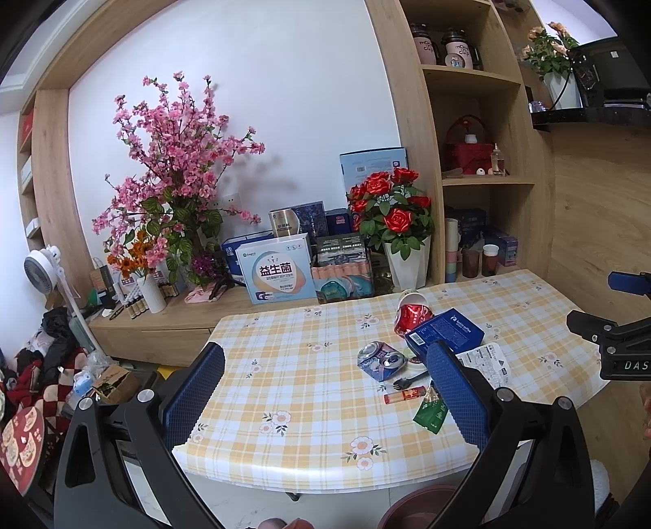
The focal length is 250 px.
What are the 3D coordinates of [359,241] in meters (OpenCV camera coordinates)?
(0.135, -0.108, 0.938)

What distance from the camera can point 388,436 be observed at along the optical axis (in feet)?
1.185

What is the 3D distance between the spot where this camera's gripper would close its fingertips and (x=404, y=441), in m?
0.364

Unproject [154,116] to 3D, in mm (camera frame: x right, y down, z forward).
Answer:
(-722, -656, 732)

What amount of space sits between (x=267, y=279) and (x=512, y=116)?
116.4 cm

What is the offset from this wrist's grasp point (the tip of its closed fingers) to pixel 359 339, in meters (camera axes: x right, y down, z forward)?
(0.095, 0.145, 0.504)

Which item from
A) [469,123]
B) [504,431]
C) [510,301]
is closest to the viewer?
[504,431]

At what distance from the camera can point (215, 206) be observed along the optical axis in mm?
1117

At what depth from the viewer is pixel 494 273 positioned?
0.812 metres

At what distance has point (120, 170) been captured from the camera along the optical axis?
1.046 metres

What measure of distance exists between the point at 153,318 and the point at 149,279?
0.193m

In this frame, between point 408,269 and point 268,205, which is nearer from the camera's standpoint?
point 408,269

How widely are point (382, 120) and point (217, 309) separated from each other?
108.5cm

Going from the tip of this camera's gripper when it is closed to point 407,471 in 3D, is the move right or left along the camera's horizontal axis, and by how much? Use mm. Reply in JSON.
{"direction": "right", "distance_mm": 135}

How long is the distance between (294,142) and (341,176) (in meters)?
0.260

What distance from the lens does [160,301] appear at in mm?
1078

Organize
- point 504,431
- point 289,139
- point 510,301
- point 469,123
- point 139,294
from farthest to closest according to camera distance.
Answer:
point 139,294 → point 289,139 → point 469,123 → point 510,301 → point 504,431

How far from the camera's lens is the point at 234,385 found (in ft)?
1.763

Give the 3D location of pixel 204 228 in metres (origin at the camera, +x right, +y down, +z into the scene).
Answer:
(-0.589, -0.206, 1.129)

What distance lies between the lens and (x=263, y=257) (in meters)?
0.896

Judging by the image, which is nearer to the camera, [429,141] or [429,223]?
[429,141]

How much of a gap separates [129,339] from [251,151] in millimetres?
1134

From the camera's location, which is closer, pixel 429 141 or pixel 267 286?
pixel 429 141

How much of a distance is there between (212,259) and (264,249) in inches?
14.79

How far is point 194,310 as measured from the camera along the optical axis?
3.370 ft

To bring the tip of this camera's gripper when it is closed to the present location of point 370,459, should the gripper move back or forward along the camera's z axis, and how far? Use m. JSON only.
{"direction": "forward", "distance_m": 0.196}

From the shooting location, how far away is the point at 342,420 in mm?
414
